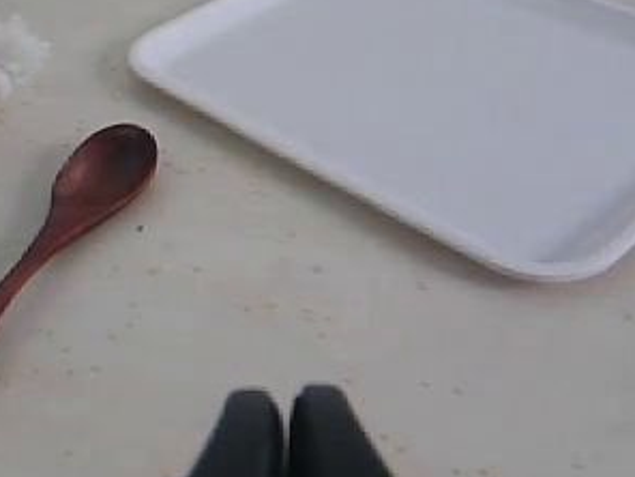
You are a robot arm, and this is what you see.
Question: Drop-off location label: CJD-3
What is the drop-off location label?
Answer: CJD-3

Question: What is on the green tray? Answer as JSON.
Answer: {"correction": "the tray is white, not green", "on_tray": "nothing visible"}

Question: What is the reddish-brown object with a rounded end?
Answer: A wooden spoon

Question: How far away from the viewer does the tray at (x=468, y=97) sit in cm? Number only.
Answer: 47.9

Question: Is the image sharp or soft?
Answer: Soft and slightly blurry

